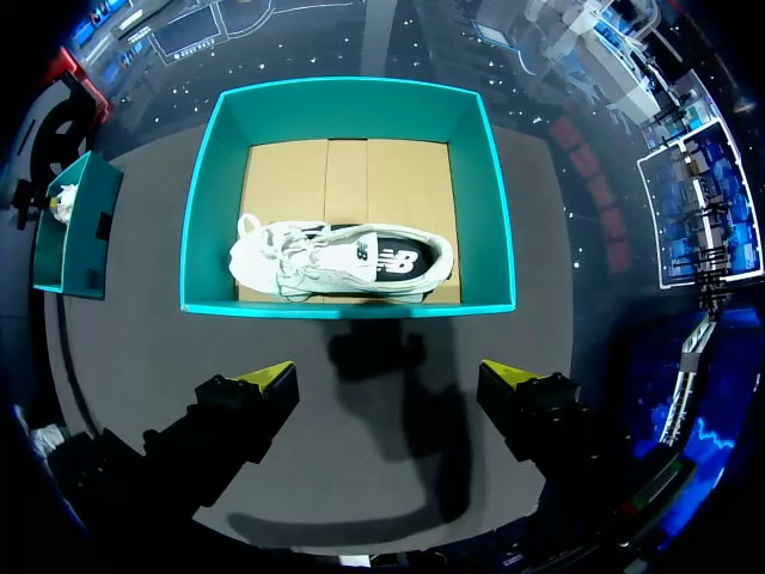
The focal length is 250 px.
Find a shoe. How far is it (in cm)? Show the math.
Pixel: (288, 260)
Edges: (339, 294), (343, 226)
Size in pixels = sqrt((343 - 339)^2 + (294 - 226)^2) = 68 px
Real size: about 7.4 cm
Distance = focal length * real size / size in pixels = 250 * 7.4 / 68 = 27.2 cm
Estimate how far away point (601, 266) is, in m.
0.457
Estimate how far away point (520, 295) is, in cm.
41.0
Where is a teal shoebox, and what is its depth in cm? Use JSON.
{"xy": [314, 108], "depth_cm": 30.1}
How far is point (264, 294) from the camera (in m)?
0.346
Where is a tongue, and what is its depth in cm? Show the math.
Pixel: (354, 257)
Edges: (316, 256), (377, 256)
Size in pixels = 377 - 316 = 61 px
Real size: about 6.6 cm
Distance = focal length * real size / size in pixels = 250 * 6.6 / 61 = 27.0 cm
